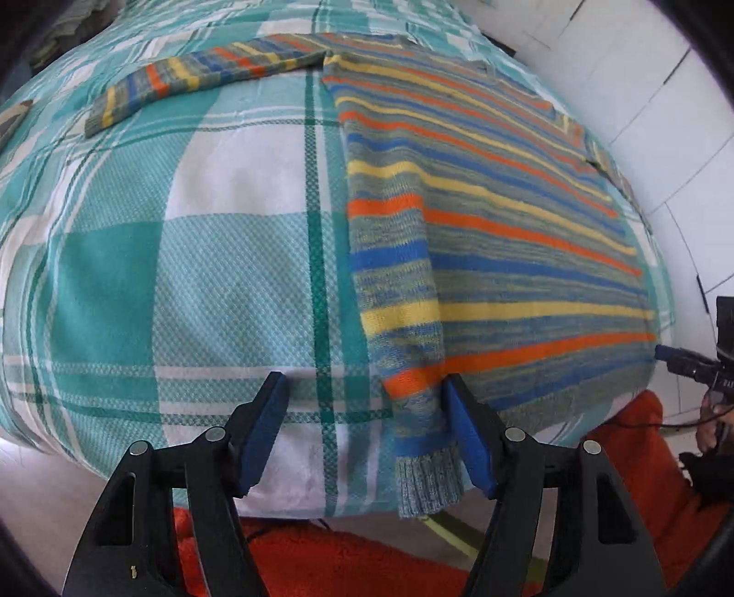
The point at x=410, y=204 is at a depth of 13.2 cm.
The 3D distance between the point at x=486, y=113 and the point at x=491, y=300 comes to 23.0 cm.
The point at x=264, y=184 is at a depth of 13.1 cm.
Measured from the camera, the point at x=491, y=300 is 13.8 cm away.
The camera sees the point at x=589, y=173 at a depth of 26.7 cm.
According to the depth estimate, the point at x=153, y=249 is 10.6 cm from the camera.
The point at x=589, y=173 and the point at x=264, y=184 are 40.6 cm apart.
